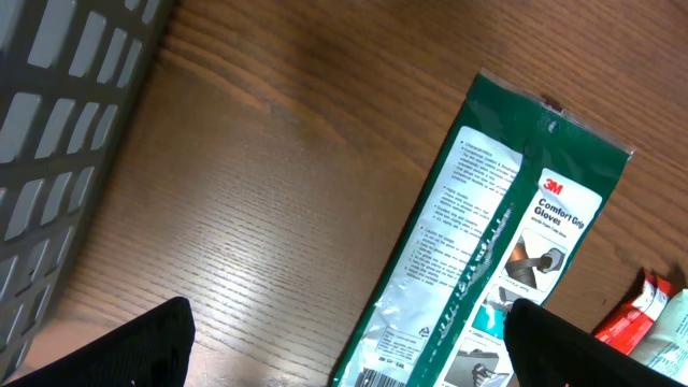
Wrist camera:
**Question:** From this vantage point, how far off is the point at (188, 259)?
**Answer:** Around 248 millimetres.

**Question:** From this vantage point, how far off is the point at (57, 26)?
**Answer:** Around 119 millimetres.

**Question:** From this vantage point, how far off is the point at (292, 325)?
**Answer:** Around 263 millimetres.

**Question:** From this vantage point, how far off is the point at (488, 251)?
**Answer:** Around 259 millimetres.

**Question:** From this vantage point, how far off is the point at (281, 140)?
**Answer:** Around 244 millimetres.

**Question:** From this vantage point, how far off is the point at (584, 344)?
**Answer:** Around 64 millimetres.

